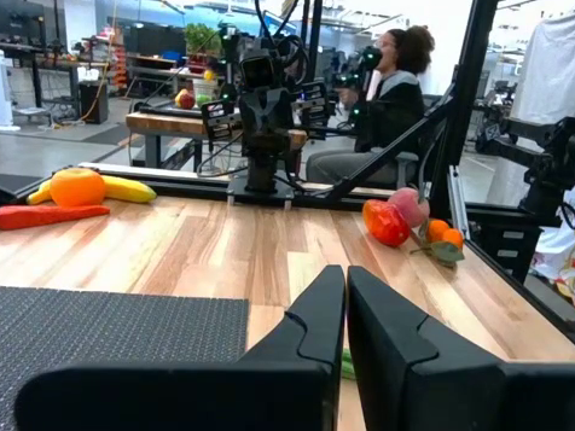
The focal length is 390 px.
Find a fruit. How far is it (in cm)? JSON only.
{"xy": [389, 229], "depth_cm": 62.0}
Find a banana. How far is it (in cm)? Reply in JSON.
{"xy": [126, 190], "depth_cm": 66.1}
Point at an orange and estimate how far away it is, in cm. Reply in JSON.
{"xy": [77, 187], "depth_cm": 60.0}
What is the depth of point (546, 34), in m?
2.832
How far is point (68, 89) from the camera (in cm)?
494.8
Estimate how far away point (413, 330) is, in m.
0.068
